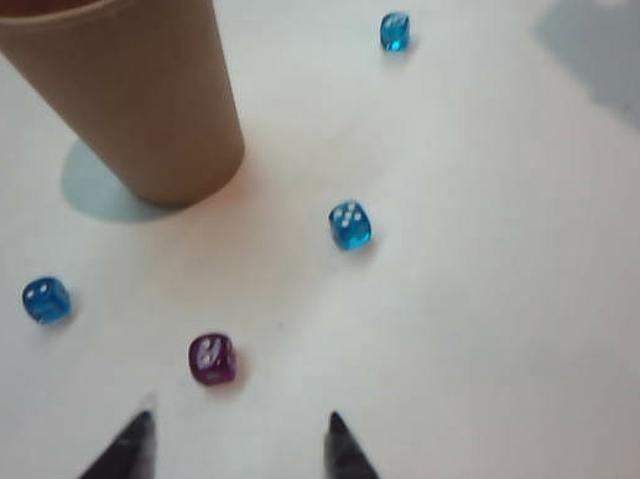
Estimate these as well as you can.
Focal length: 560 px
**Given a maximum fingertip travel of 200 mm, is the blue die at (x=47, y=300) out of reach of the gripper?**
no

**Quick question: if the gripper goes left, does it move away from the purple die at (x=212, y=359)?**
no

